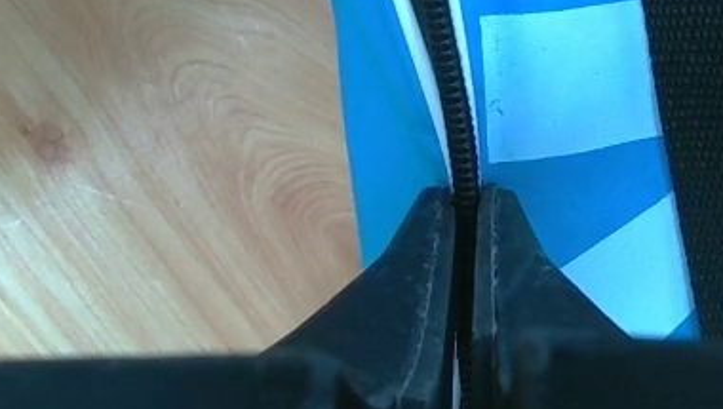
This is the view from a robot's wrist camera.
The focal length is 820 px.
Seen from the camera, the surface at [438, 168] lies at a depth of 13.8 cm.
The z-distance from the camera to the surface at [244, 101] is 27.8 cm.
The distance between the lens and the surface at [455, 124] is 13.1 cm.
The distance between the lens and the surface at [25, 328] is 27.7 cm.
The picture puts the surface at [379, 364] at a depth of 7.6 cm.
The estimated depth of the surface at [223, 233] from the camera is 28.0 cm.
